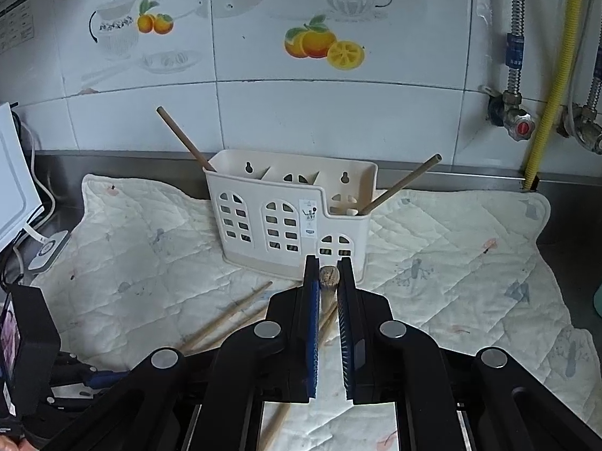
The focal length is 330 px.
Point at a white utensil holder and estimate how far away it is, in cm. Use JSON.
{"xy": [281, 207], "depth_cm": 35.2}
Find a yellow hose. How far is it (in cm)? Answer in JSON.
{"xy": [570, 4], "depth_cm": 25.8}
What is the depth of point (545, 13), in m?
0.312
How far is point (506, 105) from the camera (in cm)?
35.4
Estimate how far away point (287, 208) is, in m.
0.352
